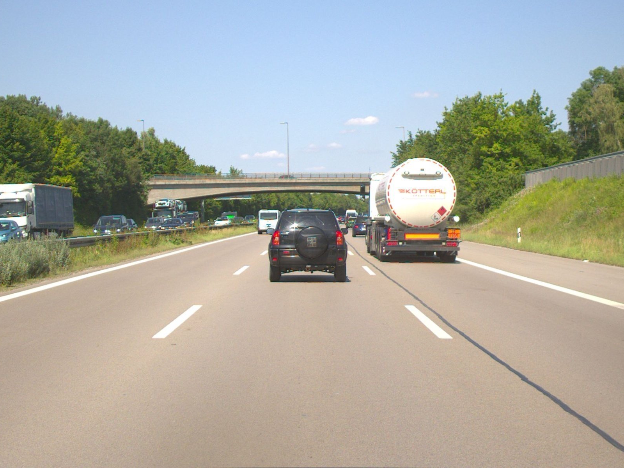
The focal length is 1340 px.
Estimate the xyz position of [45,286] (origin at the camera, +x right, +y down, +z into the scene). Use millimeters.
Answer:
(-5565, 1079, 27850)

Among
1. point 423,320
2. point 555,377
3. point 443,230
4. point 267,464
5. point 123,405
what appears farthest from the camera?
point 443,230

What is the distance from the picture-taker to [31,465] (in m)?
8.10

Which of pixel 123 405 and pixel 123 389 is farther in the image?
pixel 123 389

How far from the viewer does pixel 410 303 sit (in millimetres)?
22994

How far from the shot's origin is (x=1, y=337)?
1632cm

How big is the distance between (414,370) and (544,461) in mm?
4947

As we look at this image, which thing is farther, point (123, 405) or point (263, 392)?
point (263, 392)

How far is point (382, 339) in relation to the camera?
54.0 ft

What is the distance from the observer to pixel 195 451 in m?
8.54

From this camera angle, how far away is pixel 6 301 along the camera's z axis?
23.1m

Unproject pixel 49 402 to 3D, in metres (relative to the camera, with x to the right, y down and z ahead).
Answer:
(-2.11, 1.35, 10.77)

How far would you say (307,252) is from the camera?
93.6ft

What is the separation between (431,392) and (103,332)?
6.69m

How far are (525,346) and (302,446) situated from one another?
7.35 meters

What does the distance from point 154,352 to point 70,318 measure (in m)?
4.82

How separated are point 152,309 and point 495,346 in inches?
291

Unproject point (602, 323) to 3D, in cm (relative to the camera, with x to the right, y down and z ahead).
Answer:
(413, 127, 1900)

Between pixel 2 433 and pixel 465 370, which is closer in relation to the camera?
pixel 2 433

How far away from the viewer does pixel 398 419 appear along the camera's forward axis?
32.8ft

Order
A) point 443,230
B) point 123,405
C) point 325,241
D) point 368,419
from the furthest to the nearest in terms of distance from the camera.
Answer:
point 443,230 → point 325,241 → point 123,405 → point 368,419

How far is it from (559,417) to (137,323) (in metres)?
9.55

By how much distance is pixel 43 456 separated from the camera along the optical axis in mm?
8336
